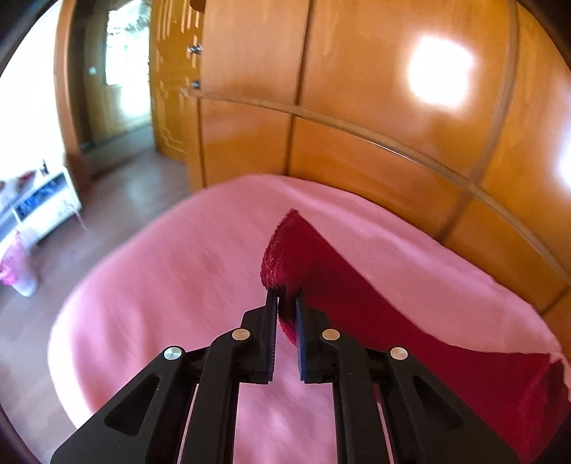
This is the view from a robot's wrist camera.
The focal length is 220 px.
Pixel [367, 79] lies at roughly 29.2 cm from the camera.
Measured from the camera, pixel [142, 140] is 204.3 cm away.
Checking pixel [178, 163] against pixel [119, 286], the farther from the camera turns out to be pixel [178, 163].
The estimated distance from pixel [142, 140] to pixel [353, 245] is 276.0 cm.
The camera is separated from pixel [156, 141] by 174.0 cm.
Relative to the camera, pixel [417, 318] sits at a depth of 24.0 cm.
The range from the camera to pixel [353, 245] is 32.2 cm.
